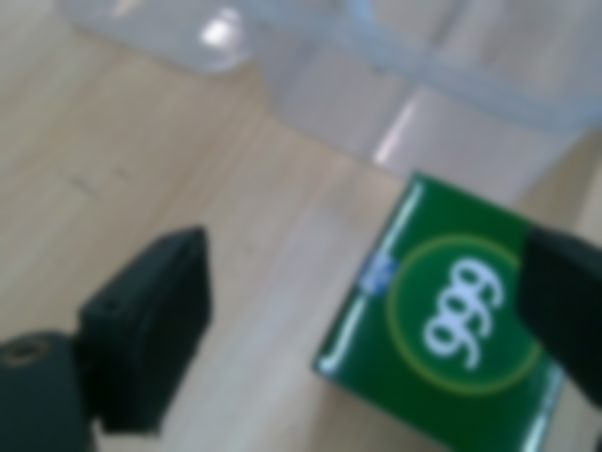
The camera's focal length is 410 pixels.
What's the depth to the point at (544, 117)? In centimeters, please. Roughly 14.2 cm from the viewpoint.
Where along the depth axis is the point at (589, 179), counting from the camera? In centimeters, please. 23.3 cm from the camera.
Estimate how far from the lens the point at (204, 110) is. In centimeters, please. Depth: 27.9 cm.
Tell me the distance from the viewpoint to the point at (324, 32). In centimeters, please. Looks like 17.0 cm.
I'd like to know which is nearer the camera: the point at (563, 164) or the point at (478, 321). That would be the point at (478, 321).
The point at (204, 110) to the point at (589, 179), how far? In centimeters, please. Estimated: 24.7 cm.
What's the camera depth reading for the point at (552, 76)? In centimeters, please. About 26.8 cm from the camera.
